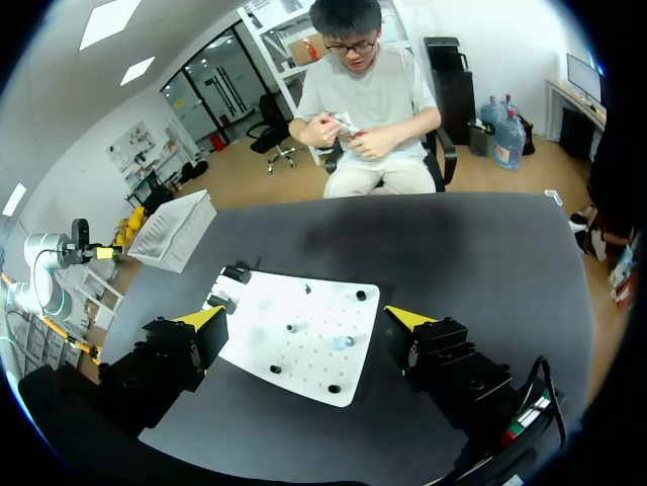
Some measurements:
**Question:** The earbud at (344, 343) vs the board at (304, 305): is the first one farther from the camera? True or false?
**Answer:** False.

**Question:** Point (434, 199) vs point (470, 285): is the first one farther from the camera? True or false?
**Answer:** True.

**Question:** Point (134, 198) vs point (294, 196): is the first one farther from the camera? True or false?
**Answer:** True.

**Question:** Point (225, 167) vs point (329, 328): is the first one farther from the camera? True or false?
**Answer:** True.

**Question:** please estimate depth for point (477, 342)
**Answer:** 6.5in.

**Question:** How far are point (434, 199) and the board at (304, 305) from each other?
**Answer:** 10.9in.

